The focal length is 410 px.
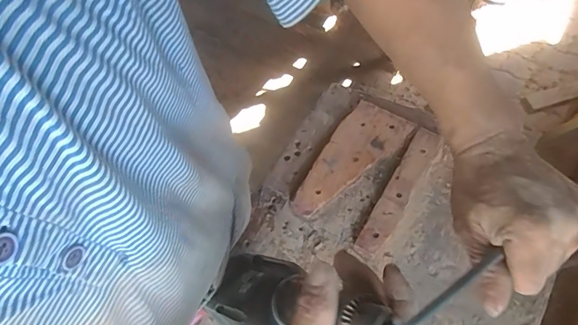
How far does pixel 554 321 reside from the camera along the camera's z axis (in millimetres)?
1216

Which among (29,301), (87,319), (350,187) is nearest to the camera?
(29,301)

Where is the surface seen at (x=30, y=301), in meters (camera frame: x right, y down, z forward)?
(-0.143, 0.077, 0.225)

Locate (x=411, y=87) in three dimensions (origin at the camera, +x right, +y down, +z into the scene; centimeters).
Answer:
(49.7, -30.3, 165.0)

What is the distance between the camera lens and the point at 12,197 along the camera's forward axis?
19.0cm

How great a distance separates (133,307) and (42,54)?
20.3 cm

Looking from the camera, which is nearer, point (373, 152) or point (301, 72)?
point (373, 152)

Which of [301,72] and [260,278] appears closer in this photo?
[260,278]

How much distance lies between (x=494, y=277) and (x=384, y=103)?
52.4cm

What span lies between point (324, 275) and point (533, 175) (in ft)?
0.552

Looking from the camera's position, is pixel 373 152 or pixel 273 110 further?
pixel 273 110

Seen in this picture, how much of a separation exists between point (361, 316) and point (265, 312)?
0.138 meters

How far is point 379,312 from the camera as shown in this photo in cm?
27.2

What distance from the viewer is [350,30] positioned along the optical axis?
5.804 feet

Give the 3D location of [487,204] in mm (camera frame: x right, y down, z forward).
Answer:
(143, 30, 293)

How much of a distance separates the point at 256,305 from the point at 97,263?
179mm

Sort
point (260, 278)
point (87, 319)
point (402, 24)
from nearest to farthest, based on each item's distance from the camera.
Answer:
point (87, 319) < point (402, 24) < point (260, 278)

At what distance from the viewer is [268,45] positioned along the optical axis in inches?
70.83

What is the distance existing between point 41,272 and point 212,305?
258 millimetres

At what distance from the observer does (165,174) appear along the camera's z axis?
291 millimetres

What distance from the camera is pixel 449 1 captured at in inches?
11.68

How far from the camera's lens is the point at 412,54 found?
12.78 inches

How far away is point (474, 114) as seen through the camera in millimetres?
313
